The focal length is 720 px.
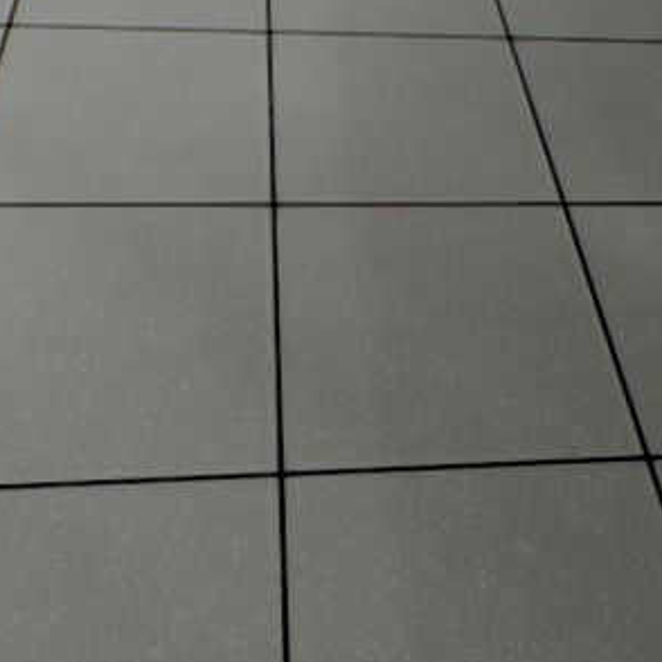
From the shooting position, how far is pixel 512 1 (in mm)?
1668

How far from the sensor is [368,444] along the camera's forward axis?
37.6 inches

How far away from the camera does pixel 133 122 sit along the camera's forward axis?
1.35m

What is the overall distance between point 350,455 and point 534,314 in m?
0.38

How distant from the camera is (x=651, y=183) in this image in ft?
4.29

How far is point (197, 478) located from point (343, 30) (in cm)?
105

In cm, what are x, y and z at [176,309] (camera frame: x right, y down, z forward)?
(-22, -2, 109)

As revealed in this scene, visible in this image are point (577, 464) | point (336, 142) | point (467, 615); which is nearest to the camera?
point (467, 615)

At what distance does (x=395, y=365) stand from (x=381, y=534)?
10.3 inches

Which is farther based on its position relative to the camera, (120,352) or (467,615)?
(120,352)

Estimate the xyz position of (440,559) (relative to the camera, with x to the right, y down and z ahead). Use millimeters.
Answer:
(136, 285, 857)

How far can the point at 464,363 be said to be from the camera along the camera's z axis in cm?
104

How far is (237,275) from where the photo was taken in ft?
3.72

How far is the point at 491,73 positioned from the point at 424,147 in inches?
11.2

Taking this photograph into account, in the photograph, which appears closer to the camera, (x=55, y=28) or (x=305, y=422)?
(x=305, y=422)

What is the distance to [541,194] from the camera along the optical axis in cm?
128

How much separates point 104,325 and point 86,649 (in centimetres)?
46

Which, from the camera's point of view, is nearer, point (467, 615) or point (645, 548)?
point (467, 615)

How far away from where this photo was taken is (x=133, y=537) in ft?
2.85

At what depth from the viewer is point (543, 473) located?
3.07 ft

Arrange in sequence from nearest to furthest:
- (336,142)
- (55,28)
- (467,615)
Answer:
(467,615)
(336,142)
(55,28)

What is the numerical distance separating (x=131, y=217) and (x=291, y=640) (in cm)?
72

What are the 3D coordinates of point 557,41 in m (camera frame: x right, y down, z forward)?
(0.49, -0.60, 1.58)
